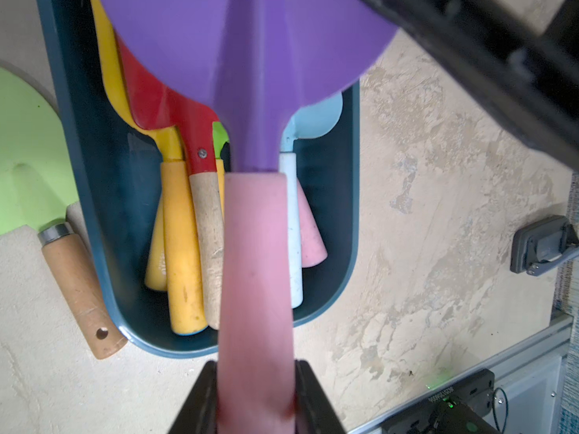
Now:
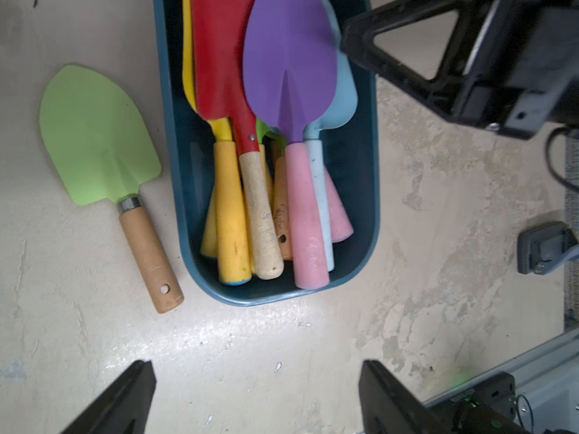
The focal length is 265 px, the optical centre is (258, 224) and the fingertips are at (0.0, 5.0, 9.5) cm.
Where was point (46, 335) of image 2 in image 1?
out of view
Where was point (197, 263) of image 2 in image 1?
[140, 302]
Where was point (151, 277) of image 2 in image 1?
[84, 321]
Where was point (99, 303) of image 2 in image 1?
[32, 341]
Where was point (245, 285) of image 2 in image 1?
[198, 334]
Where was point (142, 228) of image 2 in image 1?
[70, 263]
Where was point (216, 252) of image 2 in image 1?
[165, 291]
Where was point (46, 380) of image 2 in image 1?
out of view
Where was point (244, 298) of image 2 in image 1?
[200, 345]
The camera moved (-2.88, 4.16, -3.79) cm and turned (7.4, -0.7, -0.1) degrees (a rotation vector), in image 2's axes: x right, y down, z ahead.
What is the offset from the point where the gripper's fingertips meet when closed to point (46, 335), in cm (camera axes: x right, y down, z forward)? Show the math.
In image 1: out of view, so can't triangulate
Depth ≈ 20.7 cm
Right of the camera ≈ -16.6 cm
Down from the camera ≈ 8.2 cm
From the fingertips = (right, down, depth) − fingertips = (-16.6, 8.2, 20.7) − (0.0, 5.0, 9.5) = (-16.6, 3.2, 11.2) cm
Between the fingers? no
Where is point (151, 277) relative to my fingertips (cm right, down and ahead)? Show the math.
In image 1: (84, 321)
Lens distortion: small
With the camera's turn undone = (84, 321) rotated by (-7.4, 0.7, 0.1) degrees = (78, 361)
Shift in y = 361 − 277 = 84 px
Pixels from centre = 361 − 224 = 137 px
Depth = (focal length × move down − pixels from centre × move ahead) ÷ shift = (265 × 4.16 − 137 × (-3.79)) ÷ 84 = (1102.4 − (-519.23)) ÷ 84 = 1621.63 ÷ 84 = 19.3 cm
Right of the camera ≈ -7.8 cm
Down from the camera ≈ 3.7 cm
From the fingertips = (right, down, depth) − fingertips = (-7.8, 3.7, 19.3) − (0.0, 5.0, 9.5) = (-7.8, -1.3, 9.8) cm
Between the fingers? no
